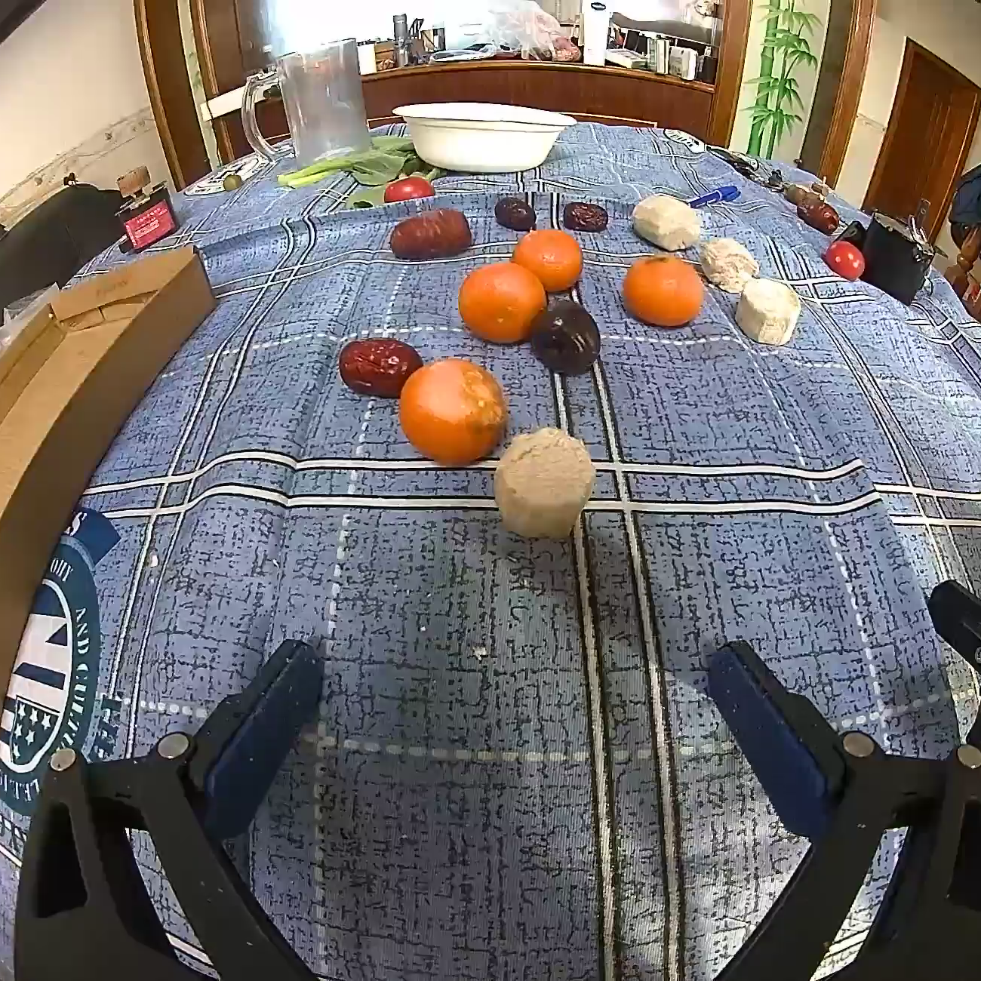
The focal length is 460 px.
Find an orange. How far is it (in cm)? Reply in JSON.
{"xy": [453, 407], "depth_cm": 12.8}
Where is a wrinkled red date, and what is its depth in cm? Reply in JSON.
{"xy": [382, 366], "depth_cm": 15.1}
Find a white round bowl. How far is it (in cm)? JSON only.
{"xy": [478, 137], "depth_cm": 26.2}
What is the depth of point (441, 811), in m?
0.091
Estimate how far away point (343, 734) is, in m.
0.100
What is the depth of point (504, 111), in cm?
31.9
